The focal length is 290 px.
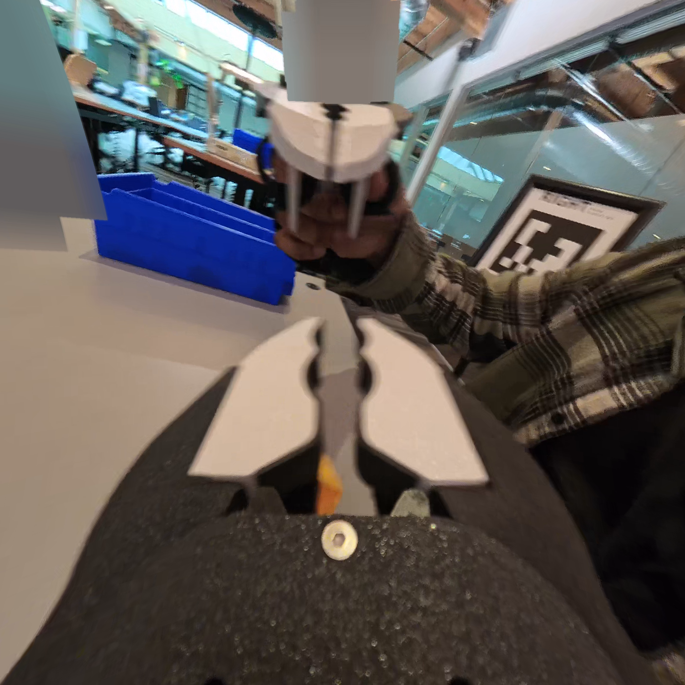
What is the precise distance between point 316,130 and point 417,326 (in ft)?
1.165

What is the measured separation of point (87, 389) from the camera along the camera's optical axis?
0.772ft

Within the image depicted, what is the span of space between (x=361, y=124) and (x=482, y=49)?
451.0 centimetres

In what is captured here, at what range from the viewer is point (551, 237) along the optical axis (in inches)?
24.24

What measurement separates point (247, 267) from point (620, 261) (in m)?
0.478

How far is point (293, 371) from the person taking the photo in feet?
0.304

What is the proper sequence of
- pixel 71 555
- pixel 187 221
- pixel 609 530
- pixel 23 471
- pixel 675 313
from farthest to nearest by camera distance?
pixel 187 221, pixel 675 313, pixel 609 530, pixel 23 471, pixel 71 555

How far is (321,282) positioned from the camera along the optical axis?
70.6 centimetres

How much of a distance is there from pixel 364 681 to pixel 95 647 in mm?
36

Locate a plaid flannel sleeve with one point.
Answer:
[537,326]

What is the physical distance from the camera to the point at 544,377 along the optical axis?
1.067 ft

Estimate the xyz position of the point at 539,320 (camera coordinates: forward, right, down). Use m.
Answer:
(0.377, 0.259, -0.028)

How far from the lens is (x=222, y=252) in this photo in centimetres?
43.3

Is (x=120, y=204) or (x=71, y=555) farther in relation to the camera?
(x=120, y=204)

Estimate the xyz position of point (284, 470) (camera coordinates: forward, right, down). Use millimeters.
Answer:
(67, -14, 30)

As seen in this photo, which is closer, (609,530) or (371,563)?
(371,563)

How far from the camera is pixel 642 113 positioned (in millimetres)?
2373

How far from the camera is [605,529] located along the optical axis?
8.96 inches
